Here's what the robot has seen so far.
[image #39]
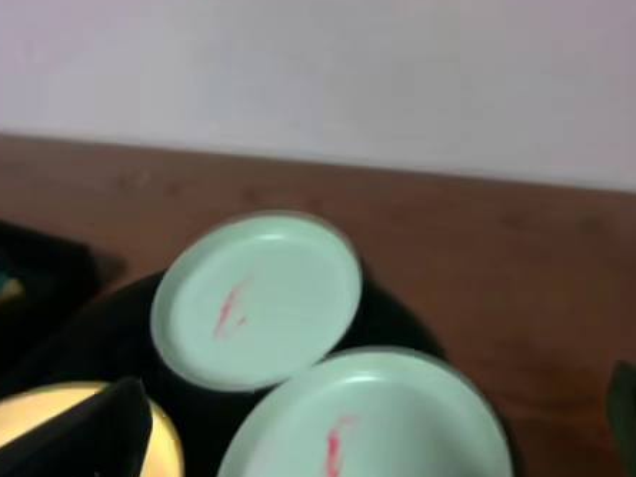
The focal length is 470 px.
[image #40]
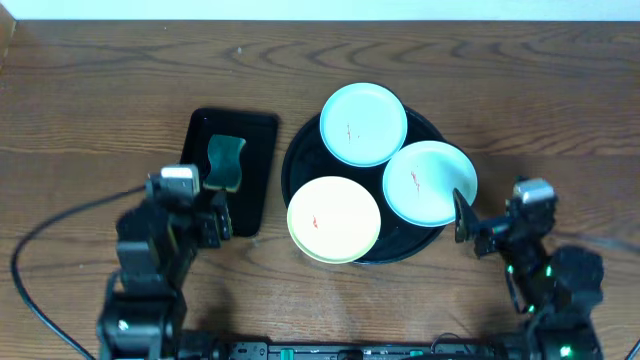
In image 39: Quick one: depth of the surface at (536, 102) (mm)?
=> 516
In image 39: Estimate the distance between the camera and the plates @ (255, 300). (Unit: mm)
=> 429
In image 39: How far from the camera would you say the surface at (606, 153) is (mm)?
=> 530
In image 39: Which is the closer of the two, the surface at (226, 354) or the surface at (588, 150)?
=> surface at (226, 354)
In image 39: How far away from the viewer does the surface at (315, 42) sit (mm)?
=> 551
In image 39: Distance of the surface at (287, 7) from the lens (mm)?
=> 538
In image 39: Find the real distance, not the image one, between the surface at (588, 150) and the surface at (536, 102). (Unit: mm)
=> 94
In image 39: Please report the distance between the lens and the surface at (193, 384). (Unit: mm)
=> 368
